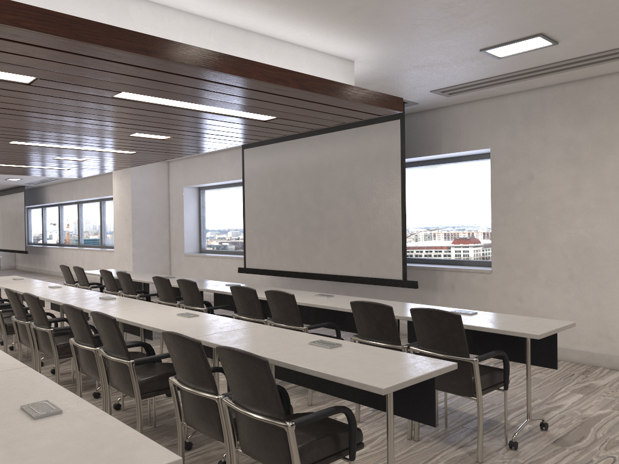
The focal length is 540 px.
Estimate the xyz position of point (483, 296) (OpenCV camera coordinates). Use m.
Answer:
(2.07, 0.76, 6.35)

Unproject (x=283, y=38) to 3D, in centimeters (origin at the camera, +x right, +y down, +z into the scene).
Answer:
(-20, -151, 417)

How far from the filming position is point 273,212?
8.17 metres

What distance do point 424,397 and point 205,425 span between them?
1130 millimetres

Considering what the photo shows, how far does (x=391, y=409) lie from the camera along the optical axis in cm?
259

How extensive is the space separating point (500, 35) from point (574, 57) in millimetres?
1061

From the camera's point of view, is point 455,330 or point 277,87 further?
point 277,87

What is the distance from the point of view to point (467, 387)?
3.34 m

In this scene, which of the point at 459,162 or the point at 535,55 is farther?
the point at 459,162

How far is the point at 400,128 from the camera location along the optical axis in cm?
641

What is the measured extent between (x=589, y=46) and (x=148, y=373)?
432 cm

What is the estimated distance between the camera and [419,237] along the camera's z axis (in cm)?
751

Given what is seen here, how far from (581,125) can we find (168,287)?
4.69m

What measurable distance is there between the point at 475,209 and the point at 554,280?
4.82 feet

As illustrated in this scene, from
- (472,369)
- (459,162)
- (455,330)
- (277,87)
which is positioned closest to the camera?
(455,330)

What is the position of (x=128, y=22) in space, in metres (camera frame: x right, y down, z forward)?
(-1.13, -1.31, 3.34)

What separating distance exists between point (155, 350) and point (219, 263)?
4037 millimetres

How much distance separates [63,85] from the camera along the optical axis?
370cm

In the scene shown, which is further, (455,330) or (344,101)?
(344,101)

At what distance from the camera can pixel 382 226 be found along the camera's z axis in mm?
6634

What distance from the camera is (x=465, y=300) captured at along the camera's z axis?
653 cm

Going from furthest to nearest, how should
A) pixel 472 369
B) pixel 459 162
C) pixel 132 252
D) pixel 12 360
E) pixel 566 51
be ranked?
pixel 132 252, pixel 459 162, pixel 566 51, pixel 472 369, pixel 12 360

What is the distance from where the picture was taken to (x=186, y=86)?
3.79 m
